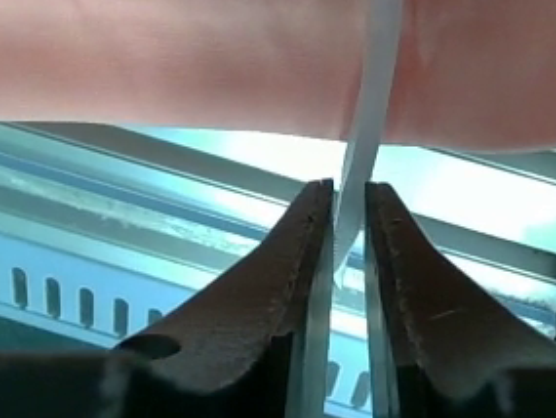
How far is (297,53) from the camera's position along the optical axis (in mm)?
157

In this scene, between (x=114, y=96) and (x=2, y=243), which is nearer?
(x=114, y=96)

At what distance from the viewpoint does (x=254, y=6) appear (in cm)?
15.5

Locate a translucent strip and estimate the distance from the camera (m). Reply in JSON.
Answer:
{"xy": [377, 41], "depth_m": 0.151}

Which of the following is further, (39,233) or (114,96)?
(39,233)

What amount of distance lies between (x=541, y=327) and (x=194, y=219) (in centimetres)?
9.9

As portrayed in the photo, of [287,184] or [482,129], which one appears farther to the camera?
[287,184]

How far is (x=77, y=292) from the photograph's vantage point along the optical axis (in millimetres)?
246

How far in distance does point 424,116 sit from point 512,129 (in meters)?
0.019

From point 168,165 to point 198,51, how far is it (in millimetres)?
50

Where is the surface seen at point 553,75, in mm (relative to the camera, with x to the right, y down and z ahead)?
(50, -24, 134)

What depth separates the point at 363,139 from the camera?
161 mm

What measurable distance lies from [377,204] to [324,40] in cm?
4.2

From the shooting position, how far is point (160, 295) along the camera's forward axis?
237 millimetres

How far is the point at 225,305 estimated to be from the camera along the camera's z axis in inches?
3.55

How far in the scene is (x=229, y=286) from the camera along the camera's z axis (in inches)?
3.83

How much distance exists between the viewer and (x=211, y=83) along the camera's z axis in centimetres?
16.3

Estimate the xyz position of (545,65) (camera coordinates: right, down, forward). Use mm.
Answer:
(49, -26, 135)
